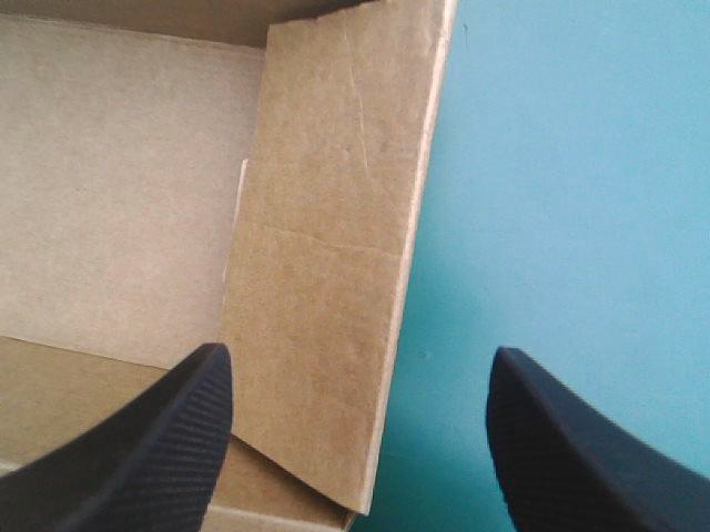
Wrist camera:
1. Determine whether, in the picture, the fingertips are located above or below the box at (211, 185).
In the picture, the fingertips are below the box at (211, 185).
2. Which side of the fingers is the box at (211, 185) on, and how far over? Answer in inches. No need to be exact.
About 3 in left.
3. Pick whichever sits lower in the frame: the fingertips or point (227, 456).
Point (227, 456) is lower in the frame.
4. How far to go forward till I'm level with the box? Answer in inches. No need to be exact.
Roughly 7 in ahead of the tips.
